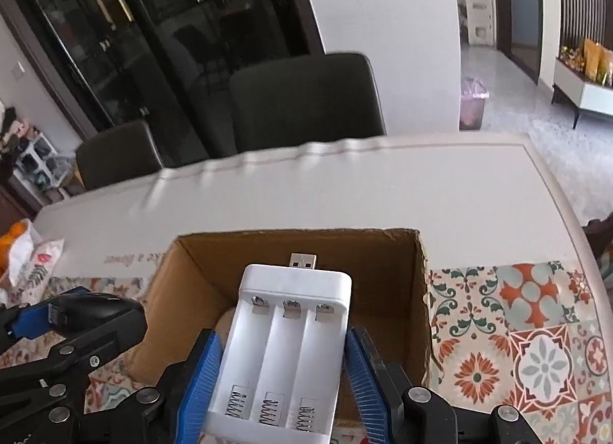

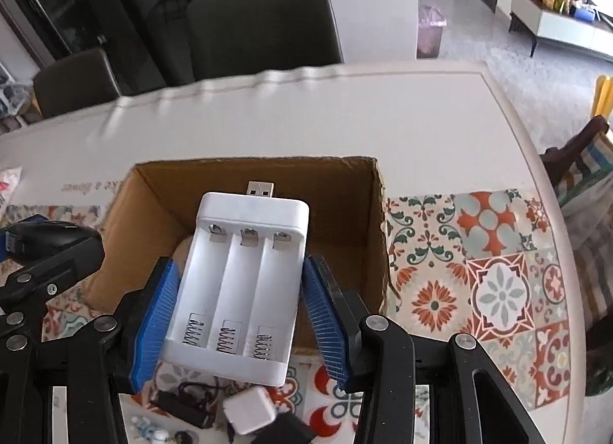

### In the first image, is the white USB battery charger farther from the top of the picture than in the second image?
yes

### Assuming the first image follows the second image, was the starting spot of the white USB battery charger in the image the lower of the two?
no

